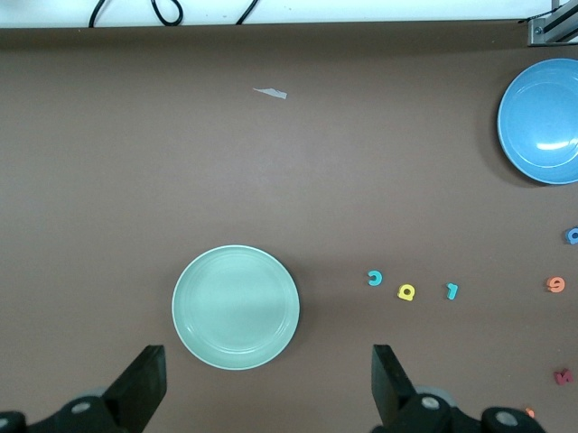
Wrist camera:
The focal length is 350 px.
- viewer distance to the surface at column 195, row 113: 55.6 centimeters.
- camera depth of the surface at column 167, row 63: 55.1 centimeters.
- distance from camera to the surface at column 509, row 365: 58.1 centimeters.
